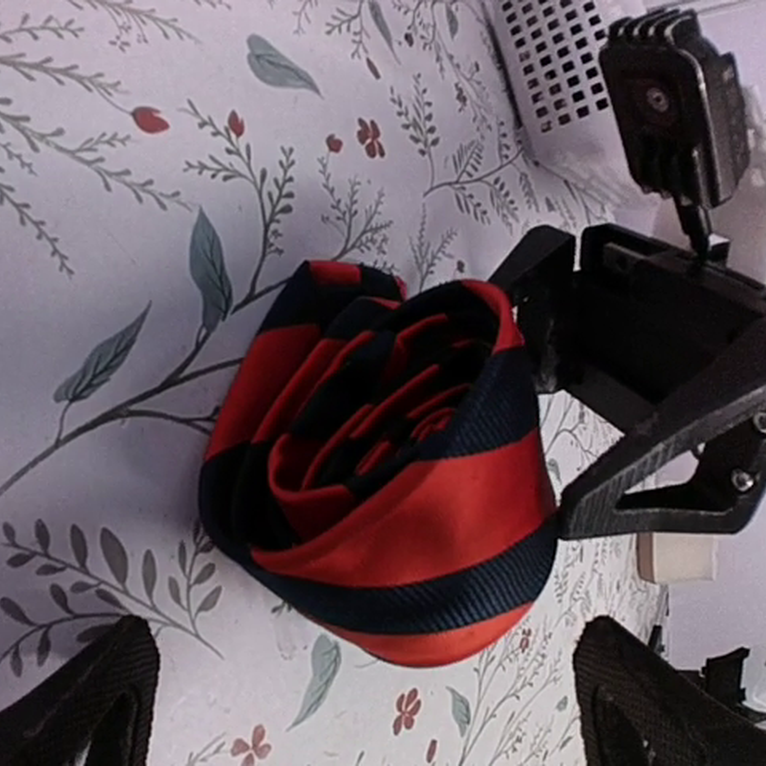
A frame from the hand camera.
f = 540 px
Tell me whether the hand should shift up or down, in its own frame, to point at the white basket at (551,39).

Up.

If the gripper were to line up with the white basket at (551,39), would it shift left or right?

Right.

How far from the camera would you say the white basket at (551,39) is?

0.279 meters.

